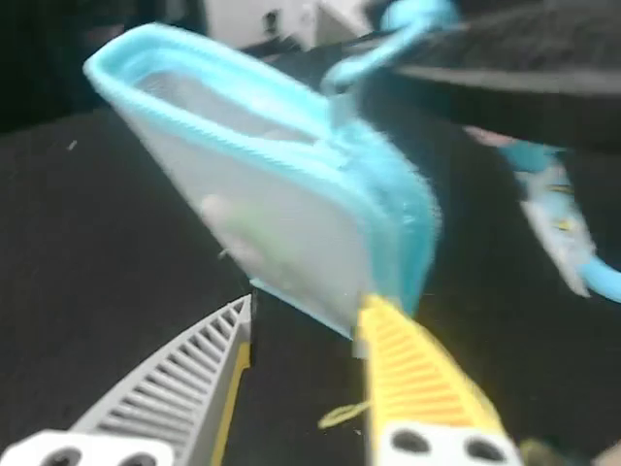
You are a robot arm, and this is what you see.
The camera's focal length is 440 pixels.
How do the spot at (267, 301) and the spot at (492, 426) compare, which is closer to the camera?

the spot at (492, 426)

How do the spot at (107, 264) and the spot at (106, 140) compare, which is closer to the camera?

the spot at (107, 264)

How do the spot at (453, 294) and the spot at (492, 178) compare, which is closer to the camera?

the spot at (453, 294)

